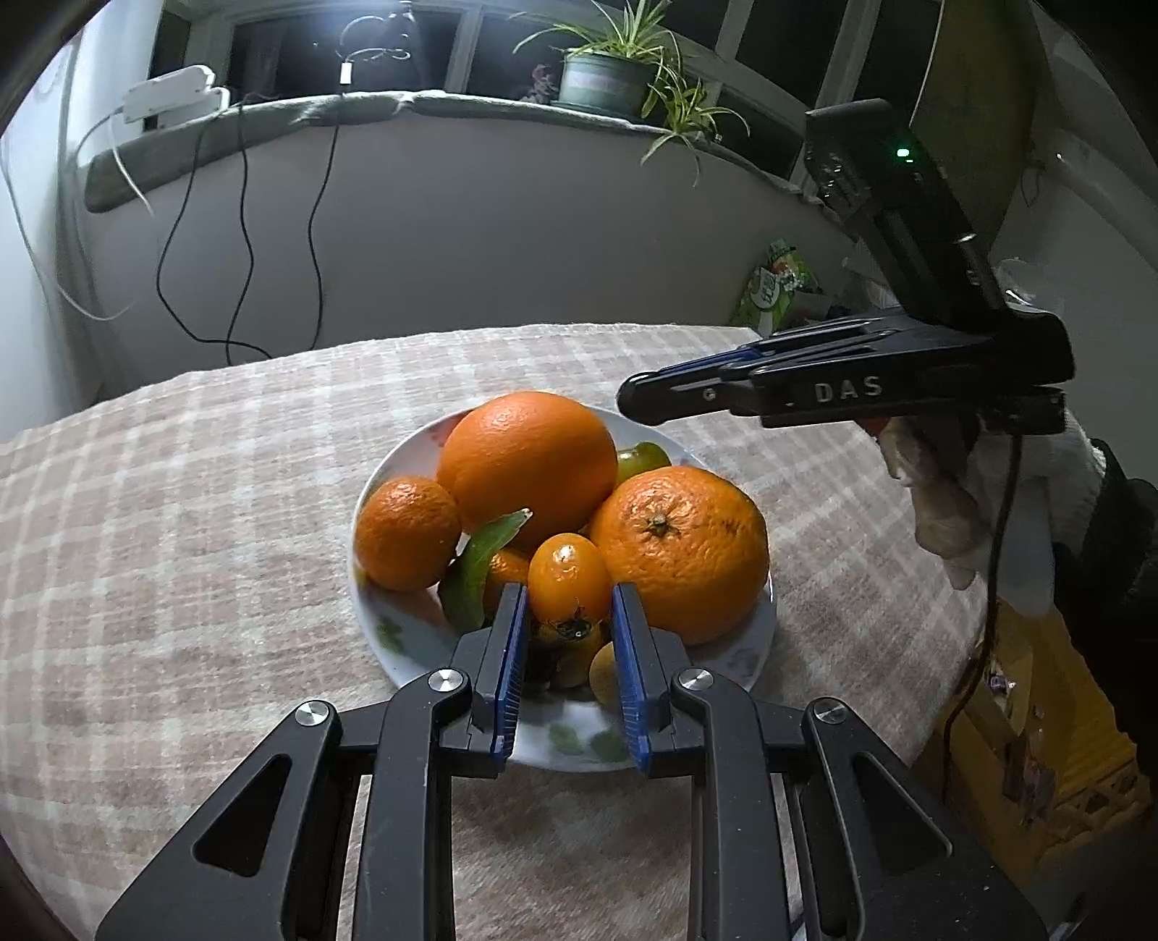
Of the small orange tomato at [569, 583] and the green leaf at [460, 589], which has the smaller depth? The small orange tomato
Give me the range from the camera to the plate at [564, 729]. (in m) 0.128m
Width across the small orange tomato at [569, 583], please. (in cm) 2.3cm
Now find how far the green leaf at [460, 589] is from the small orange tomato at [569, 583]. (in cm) 4.3cm
